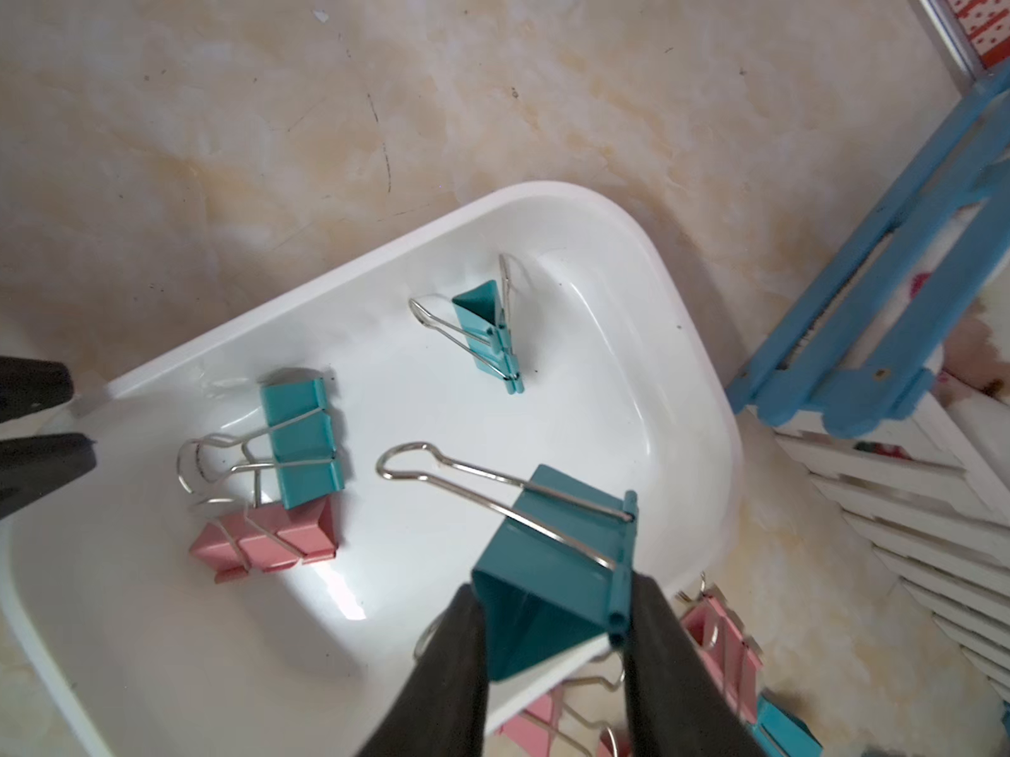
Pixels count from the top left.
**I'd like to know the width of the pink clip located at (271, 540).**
28 millimeters.

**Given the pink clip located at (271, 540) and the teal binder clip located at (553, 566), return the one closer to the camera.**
The teal binder clip.

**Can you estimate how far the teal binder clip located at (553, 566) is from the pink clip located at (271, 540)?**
157 millimeters.

